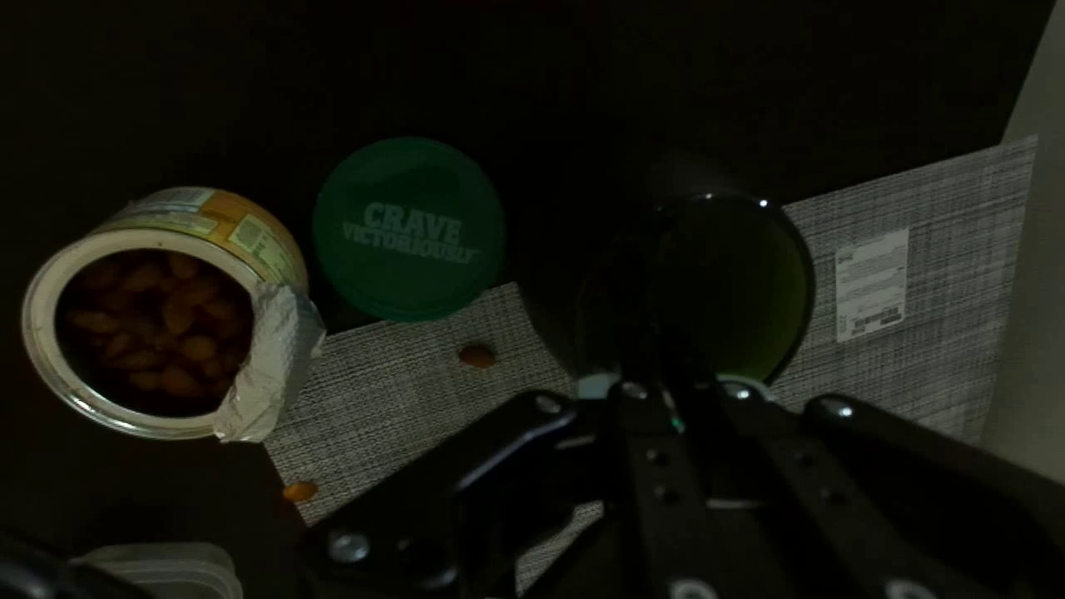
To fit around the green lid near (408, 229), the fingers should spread 8.5 centimetres.
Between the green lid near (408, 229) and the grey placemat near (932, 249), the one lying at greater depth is the grey placemat.
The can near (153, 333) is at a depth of 24.0 centimetres.
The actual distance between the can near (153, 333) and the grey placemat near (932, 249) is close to 39.4 centimetres.
